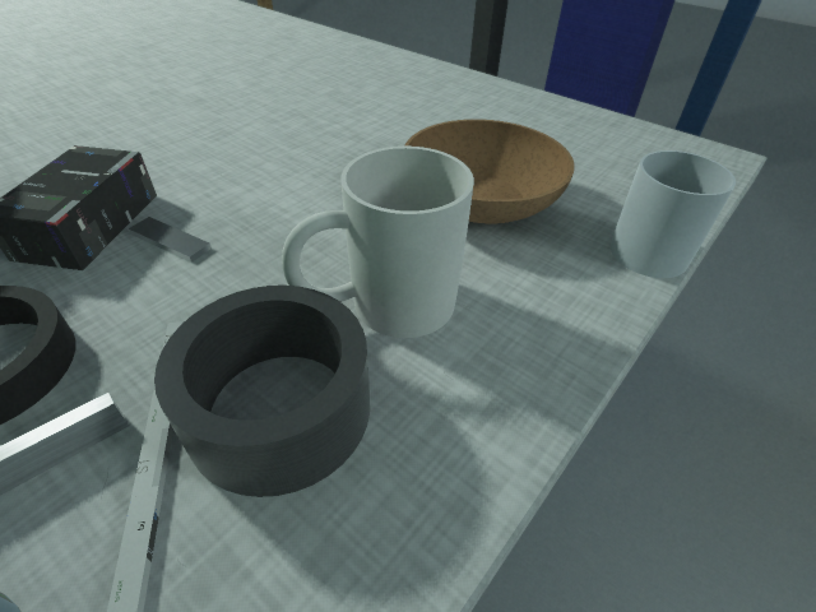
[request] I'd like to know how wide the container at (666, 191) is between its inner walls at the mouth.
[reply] 6 centimeters
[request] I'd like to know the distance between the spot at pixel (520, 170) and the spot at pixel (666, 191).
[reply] 15 centimeters
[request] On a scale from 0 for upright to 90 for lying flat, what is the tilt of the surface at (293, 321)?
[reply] 0 deg
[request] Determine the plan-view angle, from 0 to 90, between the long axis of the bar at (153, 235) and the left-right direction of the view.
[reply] 30 deg
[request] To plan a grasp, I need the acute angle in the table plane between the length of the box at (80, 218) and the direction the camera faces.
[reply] 8 deg
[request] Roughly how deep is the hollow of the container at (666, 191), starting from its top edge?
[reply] 7 centimeters
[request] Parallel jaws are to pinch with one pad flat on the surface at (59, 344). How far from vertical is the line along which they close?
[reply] 90 deg
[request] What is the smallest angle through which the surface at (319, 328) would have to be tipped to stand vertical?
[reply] 0 deg
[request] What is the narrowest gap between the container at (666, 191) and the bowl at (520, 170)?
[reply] 4 centimeters
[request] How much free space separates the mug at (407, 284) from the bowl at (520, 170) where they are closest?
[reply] 4 centimeters
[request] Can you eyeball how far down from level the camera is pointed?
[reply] 44 deg
